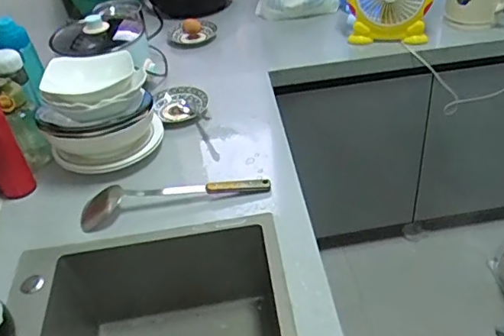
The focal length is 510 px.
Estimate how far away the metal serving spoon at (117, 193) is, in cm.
98.7
